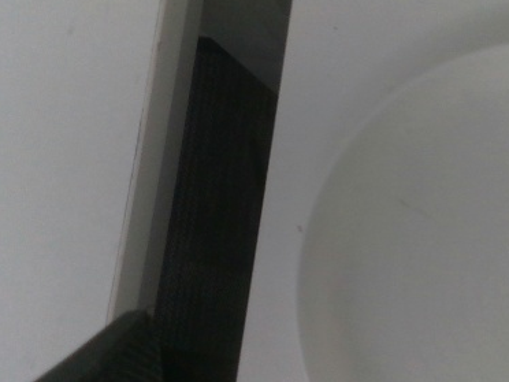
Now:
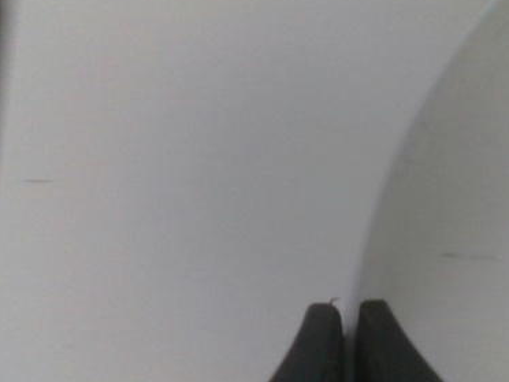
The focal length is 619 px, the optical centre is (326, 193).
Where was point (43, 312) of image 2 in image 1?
[285, 327]
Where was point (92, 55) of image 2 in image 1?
[355, 96]
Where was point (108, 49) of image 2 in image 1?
[370, 92]
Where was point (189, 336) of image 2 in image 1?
[415, 374]
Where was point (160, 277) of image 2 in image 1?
[393, 310]
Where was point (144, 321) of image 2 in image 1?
[373, 351]
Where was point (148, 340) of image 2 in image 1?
[375, 370]
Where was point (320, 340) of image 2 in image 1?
on the gripper
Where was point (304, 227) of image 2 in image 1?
out of view
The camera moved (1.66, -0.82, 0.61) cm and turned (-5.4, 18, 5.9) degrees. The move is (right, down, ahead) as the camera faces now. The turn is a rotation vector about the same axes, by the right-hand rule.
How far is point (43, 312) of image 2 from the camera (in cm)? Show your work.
Match in image 1: (285, 327)
Lens distortion: small
With the camera's turn undone = (285, 327) rotated by (5.4, -18, -5.9) degrees = (94, 288)
Parallax in x = 94 - 43 = 51 px
Pixels from centre = 94 - 326 = -232 px
Depth = (focal length · move right - pixels from centre · move ahead) / parallax = (619 · 1.66 - (-232) · 0.61) / 51 = (1027.54 - (-141.52)) / 51 = 1169.06 / 51 = 22.9 cm
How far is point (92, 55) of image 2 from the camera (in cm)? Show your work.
Match in image 1: (355, 96)
Lens distortion: small
With the camera's turn undone = (355, 96) rotated by (5.4, -18, -5.9) degrees = (141, 38)
Parallax in x = 141 - 92 = 49 px
Pixels from centre = 141 - 326 = -185 px
Depth = (focal length · move right - pixels from centre · move ahead) / parallax = (619 · 1.66 - (-185) · 0.61) / 49 = (1027.54 - (-112.85)) / 49 = 1140.39 / 49 = 23.3 cm
